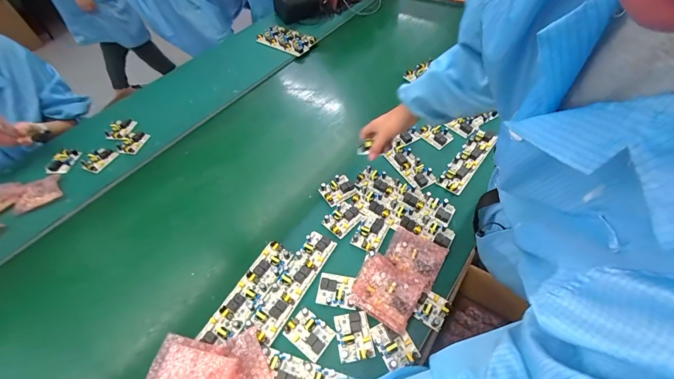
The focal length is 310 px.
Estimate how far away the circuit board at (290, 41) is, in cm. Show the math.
Opposite edges: (259, 33), (309, 50)
True span ≈ 21.4 cm
Span in the image = sqrt((309 - 259)^2 + (50 - 33)^2) = 53 px
Distance from the camera = focal length * true span / span in the image = 310 * 21.4 / 53 = 125.2 cm
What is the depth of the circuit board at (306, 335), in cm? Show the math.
Opposite edges: (288, 321), (323, 353)
True span ≈ 8.7 cm
Span in the image = sqrt((323 - 288)^2 + (353 - 321)^2) = 47 px
Distance from the camera = focal length * true span / span in the image = 310 * 8.7 / 47 = 57.4 cm
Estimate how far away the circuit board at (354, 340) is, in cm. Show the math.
Opposite edges: (348, 313), (359, 361)
True span ≈ 8.9 cm
Span in the image = sqrt((359 - 348)^2 + (361 - 313)^2) = 49 px
Distance from the camera = focal length * true span / span in the image = 310 * 8.9 / 49 = 56.3 cm
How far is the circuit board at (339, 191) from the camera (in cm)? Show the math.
Opposite edges: (324, 198), (353, 182)
True span ≈ 8.2 cm
Span in the image = sqrt((353 - 324)^2 + (198 - 182)^2) = 33 px
Distance from the camera = focal length * true span / span in the image = 310 * 8.2 / 33 = 77.0 cm
